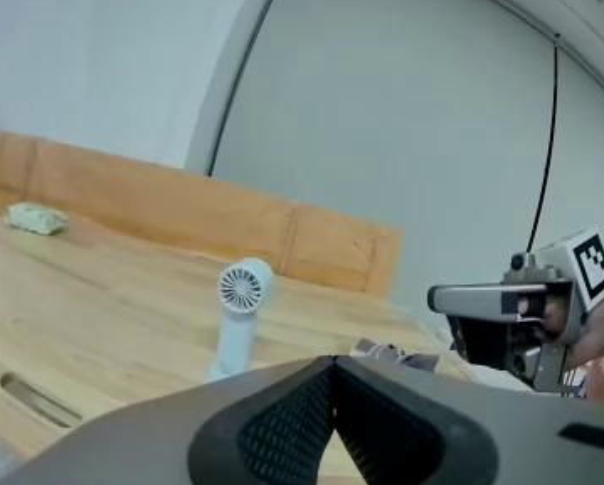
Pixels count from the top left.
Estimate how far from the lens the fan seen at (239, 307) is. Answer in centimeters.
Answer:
30.3 cm
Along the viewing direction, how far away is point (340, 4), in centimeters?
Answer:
97.3 cm
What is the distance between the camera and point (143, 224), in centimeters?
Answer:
87.6 cm
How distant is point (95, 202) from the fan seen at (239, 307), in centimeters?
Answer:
95.5 cm
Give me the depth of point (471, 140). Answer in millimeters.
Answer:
1078 mm
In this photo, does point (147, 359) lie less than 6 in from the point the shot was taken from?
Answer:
No
